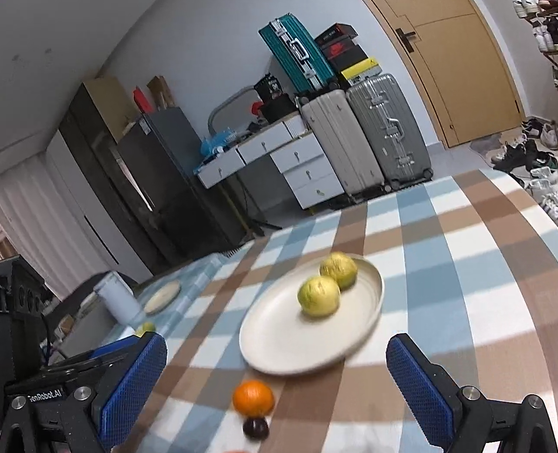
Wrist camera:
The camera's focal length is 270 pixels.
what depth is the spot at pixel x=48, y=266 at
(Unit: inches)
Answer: I'd say 94.6 in.
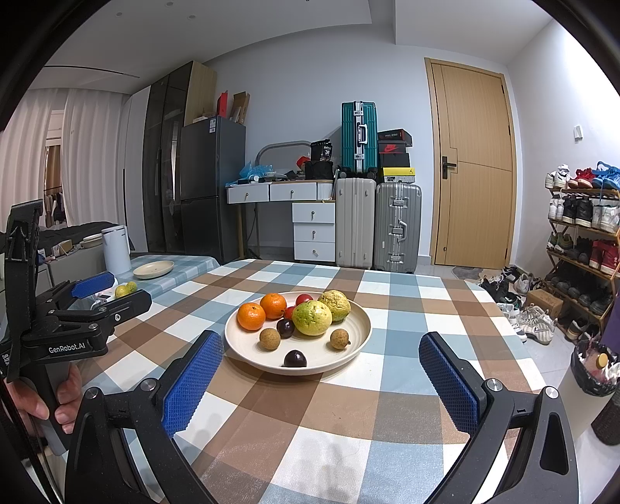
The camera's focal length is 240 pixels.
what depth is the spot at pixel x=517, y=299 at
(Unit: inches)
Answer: I'd say 45.4 in.
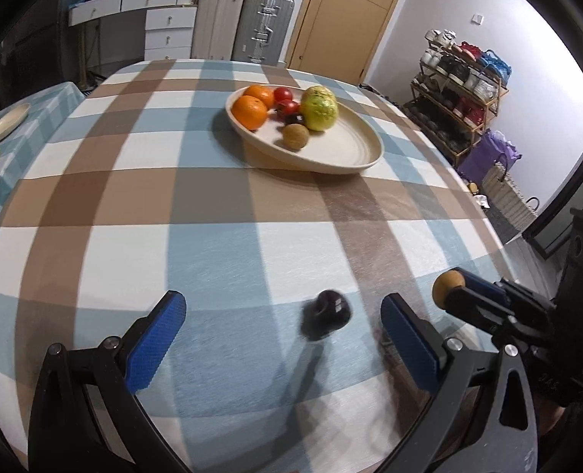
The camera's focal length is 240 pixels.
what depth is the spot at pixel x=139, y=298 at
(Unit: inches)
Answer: I'd say 4.7 in.
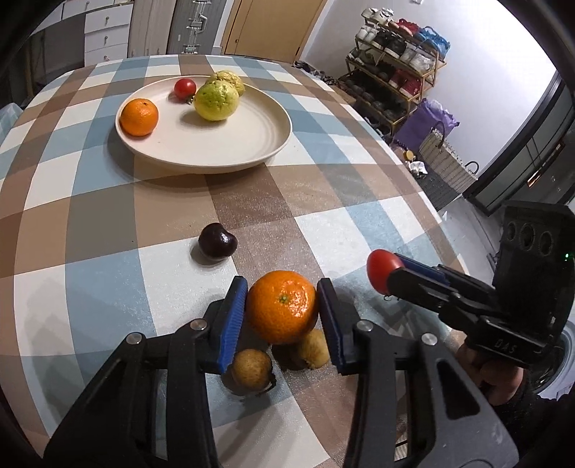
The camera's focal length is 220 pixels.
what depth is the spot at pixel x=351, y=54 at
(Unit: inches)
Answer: I'd say 51.1 in.
